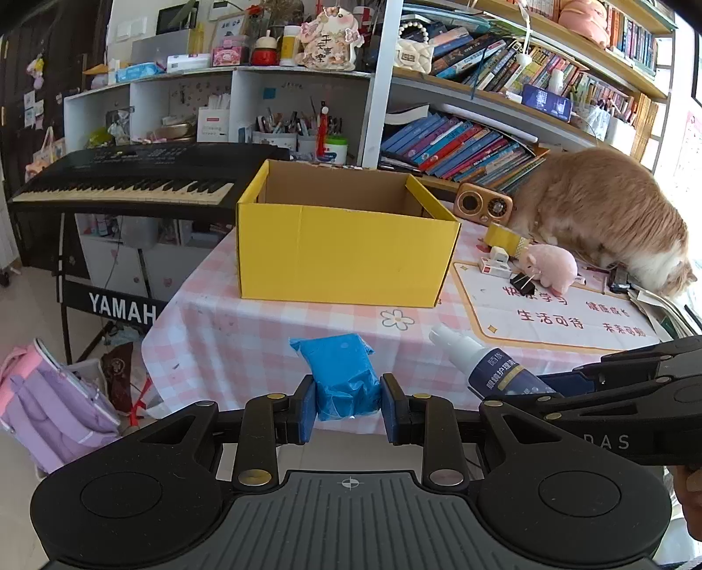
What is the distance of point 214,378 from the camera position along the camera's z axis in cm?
42.9

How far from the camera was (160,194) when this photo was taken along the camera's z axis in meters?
0.597

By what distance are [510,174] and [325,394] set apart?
98.0cm

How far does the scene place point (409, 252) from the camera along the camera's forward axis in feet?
1.166

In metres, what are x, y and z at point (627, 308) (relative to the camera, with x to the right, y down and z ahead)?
(0.601, 0.013, 0.527)

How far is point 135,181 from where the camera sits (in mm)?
656

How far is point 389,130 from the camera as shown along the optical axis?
84.5 cm

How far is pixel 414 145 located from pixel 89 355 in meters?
1.501

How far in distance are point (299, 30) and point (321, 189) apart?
21.21 inches

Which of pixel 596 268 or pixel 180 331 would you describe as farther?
pixel 596 268

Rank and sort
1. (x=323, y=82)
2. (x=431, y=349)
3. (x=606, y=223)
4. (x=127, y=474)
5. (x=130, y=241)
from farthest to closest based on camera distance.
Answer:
1. (x=130, y=241)
2. (x=323, y=82)
3. (x=606, y=223)
4. (x=431, y=349)
5. (x=127, y=474)

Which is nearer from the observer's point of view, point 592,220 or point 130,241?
point 592,220

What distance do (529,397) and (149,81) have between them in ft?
4.250

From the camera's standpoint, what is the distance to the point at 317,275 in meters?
0.361

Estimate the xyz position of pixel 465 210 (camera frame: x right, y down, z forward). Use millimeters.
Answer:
(267, -219, 722)

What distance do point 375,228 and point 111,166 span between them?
850 mm

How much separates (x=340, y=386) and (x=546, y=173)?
79.2 cm

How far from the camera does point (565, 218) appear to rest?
0.639m

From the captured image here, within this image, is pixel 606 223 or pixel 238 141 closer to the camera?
pixel 606 223

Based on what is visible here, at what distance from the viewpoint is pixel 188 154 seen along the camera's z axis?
736mm

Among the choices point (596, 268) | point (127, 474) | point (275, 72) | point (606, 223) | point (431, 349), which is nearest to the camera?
point (127, 474)

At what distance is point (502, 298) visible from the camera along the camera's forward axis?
463 mm

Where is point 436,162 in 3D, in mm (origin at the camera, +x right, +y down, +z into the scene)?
(246, -408, 870)
